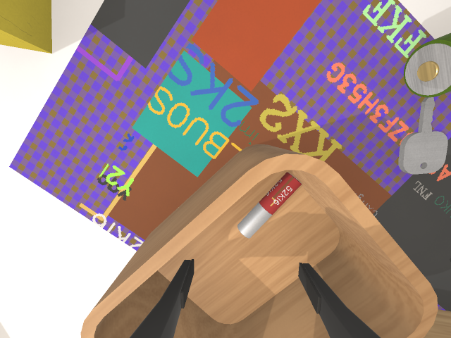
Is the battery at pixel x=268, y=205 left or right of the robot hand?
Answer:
Right
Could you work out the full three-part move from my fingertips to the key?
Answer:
Right: 10.2 centimetres, up: 7.5 centimetres, forward: 0.7 centimetres
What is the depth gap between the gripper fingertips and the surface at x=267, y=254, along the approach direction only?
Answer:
0.7 centimetres
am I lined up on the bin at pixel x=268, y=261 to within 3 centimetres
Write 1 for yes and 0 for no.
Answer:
1
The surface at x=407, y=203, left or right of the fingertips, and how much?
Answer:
Right: 10.2 centimetres
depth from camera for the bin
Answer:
11.9 centimetres
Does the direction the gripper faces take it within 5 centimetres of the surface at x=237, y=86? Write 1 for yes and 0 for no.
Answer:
0
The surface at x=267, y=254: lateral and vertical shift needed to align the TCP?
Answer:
Right: 1.4 centimetres, up: 0.5 centimetres
